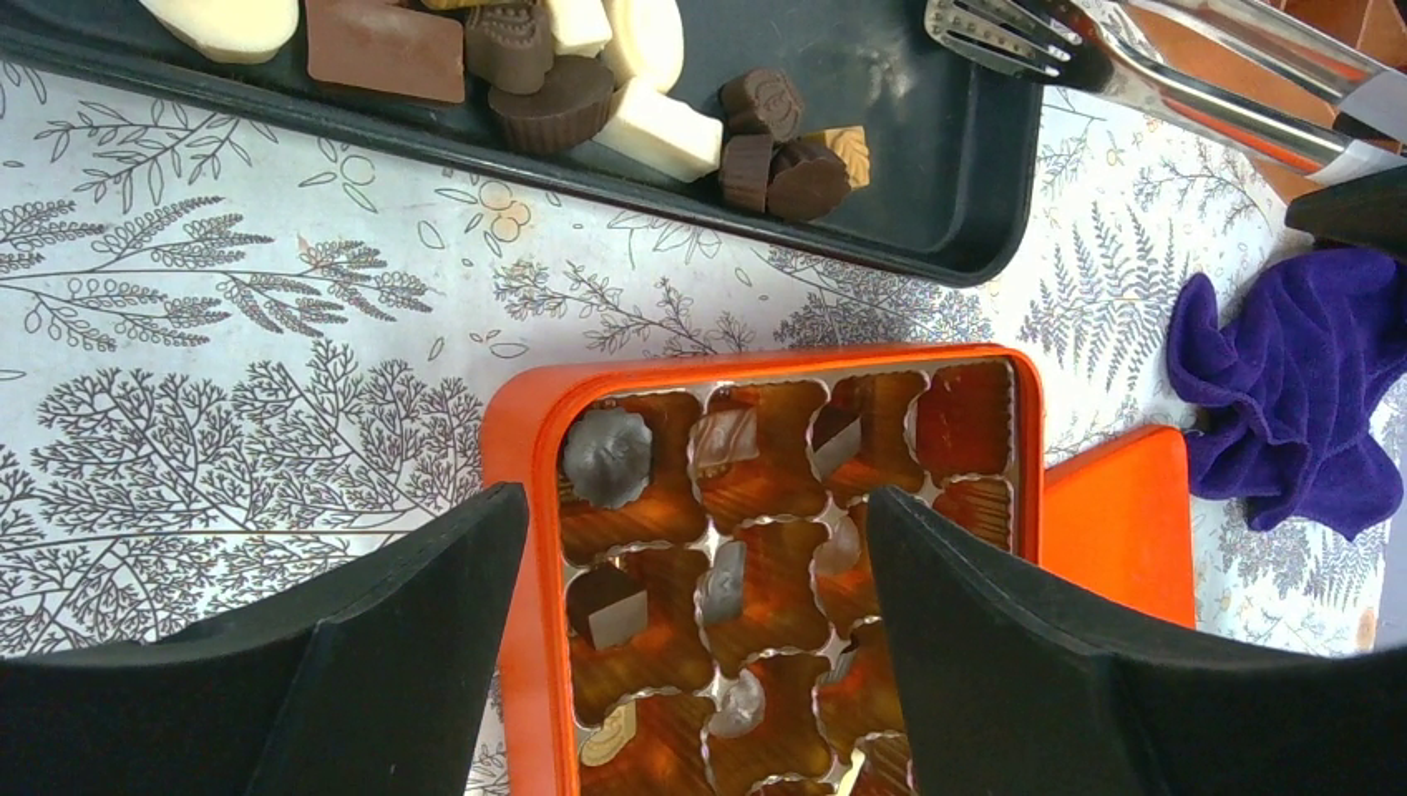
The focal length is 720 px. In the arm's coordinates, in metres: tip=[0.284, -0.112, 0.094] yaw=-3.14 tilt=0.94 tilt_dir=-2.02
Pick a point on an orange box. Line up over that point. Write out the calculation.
Orange box: at (545, 398)
Where the gripper would land: (581, 459)
Error right in the image ≈ -0.018 m
Error up in the image ≈ 0.018 m
Image right, in the arm's axes = (cos(yaw), sin(yaw)) = (cos(-3.14), sin(-3.14)) = (-1.000, -0.002)
Image up, in the arm's axes = (-sin(yaw), cos(yaw)) = (0.002, -1.000)
Move = error right × image right + error up × image up = -0.018 × (-1.000, -0.002) + 0.018 × (0.002, -1.000) = (0.018, -0.018) m
New position = tip + move = (0.284, -0.112) + (0.018, -0.018) = (0.302, -0.130) m
Distance to move = √(0.018² + (-0.018)²) = 0.025 m
Lined up before the move (within 0.02 m)? 0.025 ≥ 0.02, so no
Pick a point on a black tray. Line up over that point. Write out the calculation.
Black tray: at (929, 224)
Where the gripper would land: (581, 459)
Error right in the image ≈ 0.159 m
Error up in the image ≈ 0.086 m
Image right, in the arm's axes = (cos(yaw), sin(yaw)) = (cos(-3.14), sin(-3.14)) = (-1.000, -0.002)
Image up, in the arm's axes = (-sin(yaw), cos(yaw)) = (0.002, -1.000)
Move = error right × image right + error up × image up = 0.159 × (-1.000, -0.002) + 0.086 × (0.002, -1.000) = (-0.159, -0.086) m
New position = tip + move = (0.284, -0.112) + (-0.159, -0.086) = (0.125, -0.198) m
Distance to move = √((-0.159)² + (-0.086)²) = 0.181 m
Lined up before the move (within 0.02 m)? 0.181 ≥ 0.02, so no
